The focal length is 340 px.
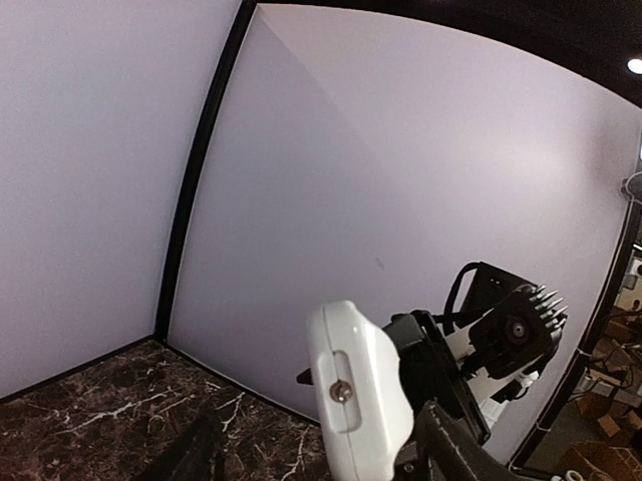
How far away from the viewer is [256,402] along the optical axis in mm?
735

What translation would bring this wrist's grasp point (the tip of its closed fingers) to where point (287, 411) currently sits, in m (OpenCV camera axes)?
(-0.061, 0.341, 0.643)

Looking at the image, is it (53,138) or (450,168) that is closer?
(53,138)

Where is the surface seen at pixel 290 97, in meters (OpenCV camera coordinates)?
(-0.052, -0.335, 0.751)

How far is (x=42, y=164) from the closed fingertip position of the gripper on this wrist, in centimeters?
61.2

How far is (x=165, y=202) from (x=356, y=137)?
486mm

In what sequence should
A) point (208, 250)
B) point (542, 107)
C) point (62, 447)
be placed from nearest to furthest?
point (62, 447) → point (542, 107) → point (208, 250)

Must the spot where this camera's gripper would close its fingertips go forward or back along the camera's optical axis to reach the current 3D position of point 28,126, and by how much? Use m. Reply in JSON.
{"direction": "forward", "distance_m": 0.306}

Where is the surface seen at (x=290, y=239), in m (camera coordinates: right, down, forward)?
(-0.051, -0.005, 0.780)

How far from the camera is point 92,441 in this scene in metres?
0.445

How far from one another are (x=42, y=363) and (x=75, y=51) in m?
0.603

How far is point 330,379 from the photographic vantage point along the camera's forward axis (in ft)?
0.231

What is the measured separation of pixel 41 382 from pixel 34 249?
0.924 feet

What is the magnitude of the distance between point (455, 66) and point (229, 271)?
0.713 metres

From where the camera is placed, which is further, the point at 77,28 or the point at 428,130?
the point at 428,130

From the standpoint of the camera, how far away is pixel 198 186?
0.853 meters

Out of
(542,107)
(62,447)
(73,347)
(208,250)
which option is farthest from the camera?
(208,250)

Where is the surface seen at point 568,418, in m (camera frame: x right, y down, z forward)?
(2.348, 1.621, 2.258)

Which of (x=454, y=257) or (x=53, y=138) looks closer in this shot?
(x=53, y=138)

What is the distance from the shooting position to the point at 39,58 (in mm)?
366

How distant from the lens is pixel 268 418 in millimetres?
693

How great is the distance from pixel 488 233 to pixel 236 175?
23.12 inches

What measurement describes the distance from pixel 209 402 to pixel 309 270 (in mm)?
376

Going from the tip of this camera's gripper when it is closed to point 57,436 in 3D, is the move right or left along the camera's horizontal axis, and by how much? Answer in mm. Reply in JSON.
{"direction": "left", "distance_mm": 445}

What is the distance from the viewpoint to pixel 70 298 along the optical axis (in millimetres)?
582

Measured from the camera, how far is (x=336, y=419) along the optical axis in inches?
2.62

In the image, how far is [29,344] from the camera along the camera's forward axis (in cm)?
49.2
